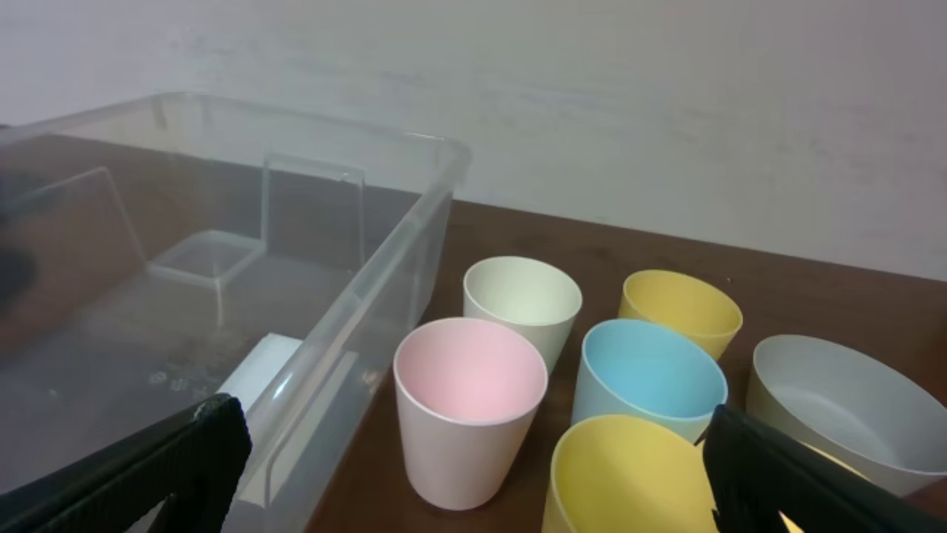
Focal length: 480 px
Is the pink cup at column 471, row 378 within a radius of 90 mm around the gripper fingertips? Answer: No.
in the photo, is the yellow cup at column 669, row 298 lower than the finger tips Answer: No.
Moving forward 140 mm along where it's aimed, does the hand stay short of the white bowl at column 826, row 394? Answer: Yes.
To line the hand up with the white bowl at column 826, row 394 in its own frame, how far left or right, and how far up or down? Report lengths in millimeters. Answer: Right by 274 mm, then down by 172 mm.
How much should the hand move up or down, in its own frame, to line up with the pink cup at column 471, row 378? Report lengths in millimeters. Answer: Down by 108 mm.
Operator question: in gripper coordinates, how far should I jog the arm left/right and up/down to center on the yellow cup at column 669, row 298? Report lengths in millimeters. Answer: Right by 145 mm, then down by 97 mm.
